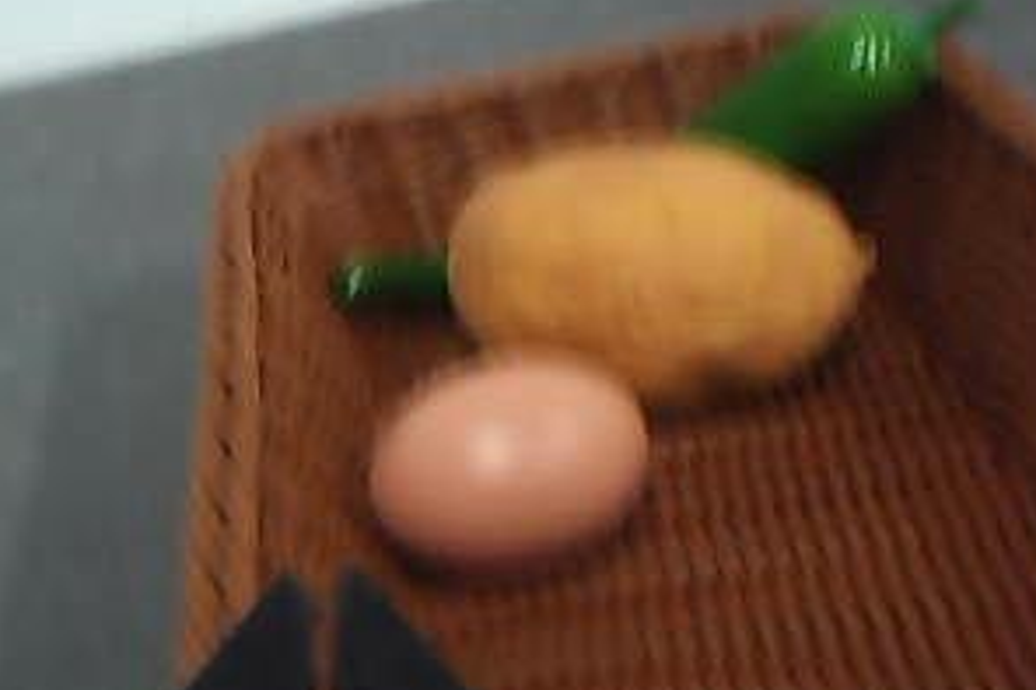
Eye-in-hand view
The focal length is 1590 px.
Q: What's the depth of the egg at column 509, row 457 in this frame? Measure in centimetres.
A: About 32.1 cm
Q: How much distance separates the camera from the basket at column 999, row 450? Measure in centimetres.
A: About 34.1 cm
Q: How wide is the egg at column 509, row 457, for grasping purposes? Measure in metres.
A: About 0.058 m
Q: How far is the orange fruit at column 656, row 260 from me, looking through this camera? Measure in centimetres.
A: About 34.8 cm
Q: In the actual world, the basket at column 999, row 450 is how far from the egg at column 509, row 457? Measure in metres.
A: About 0.109 m
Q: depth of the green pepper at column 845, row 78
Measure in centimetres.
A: About 39.6 cm
